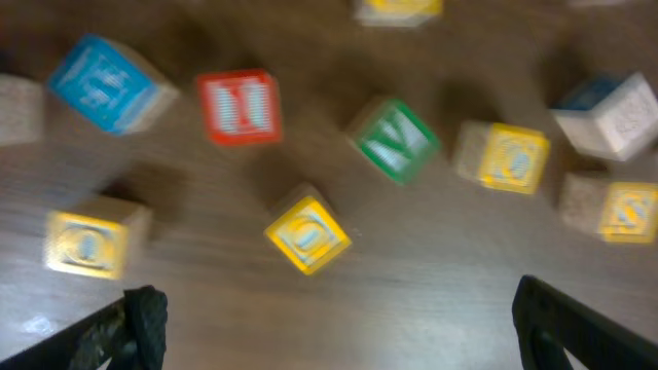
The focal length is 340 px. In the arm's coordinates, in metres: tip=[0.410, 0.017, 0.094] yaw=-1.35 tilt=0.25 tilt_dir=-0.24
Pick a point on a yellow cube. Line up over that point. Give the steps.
Yellow cube: at (306, 234)
Where the gripper would land: (311, 219)
Gap right in the image ≈ -0.002 m
Gap up in the image ≈ -0.008 m
Image right, in the arm's axes = (cos(yaw), sin(yaw)) = (cos(-1.35), sin(-1.35)) = (0.219, -0.976)
Image up, in the arm's axes = (-sin(yaw), cos(yaw)) = (0.976, 0.219)
Move = gap right × image right + gap up × image up = -0.002 × (0.219, -0.976) + (-0.008) × (0.976, 0.219) = (-0.008, 0.000) m
Target = tip + move = (0.410, 0.017) + (-0.008, 0.000) = (0.402, 0.017) m
Distance to move = √((-0.008)² + 0.000²) = 0.008 m
Lined up already (within 0.02 m)? 0.008 < 0.02, so yes
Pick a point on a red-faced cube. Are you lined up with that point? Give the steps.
Red-faced cube: at (241, 91)
Where the gripper would land: (311, 219)
Gap right in the image ≈ -0.030 m
Gap up in the image ≈ 0.061 m
Image right, in the arm's axes = (cos(yaw), sin(yaw)) = (cos(-1.35), sin(-1.35)) = (0.219, -0.976)
Image up, in the arm's axes = (-sin(yaw), cos(yaw)) = (0.976, 0.219)
Move = gap right × image right + gap up × image up = -0.030 × (0.219, -0.976) + 0.061 × (0.976, 0.219) = (0.053, 0.043) m
Target = tip + move = (0.410, 0.017) + (0.053, 0.043) = (0.463, 0.060) m
Distance to move = √(0.053² + 0.043²) = 0.068 m
Lined up (within 0.02 m)? 0.068 ≥ 0.02, so no
